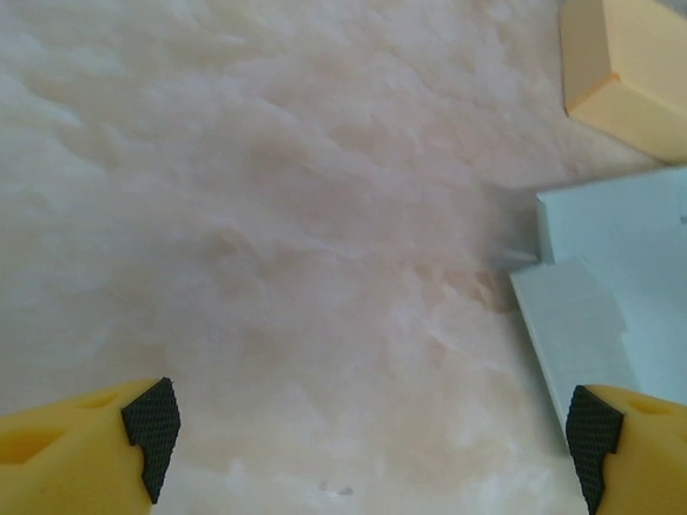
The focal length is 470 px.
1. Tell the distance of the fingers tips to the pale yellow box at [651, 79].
From the end effector fingertips to the pale yellow box it is 12.1in.
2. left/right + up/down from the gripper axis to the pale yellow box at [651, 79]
To center the pale yellow box at [651, 79] on the tool axis, the gripper moves 7.2in right and 1.3in up.
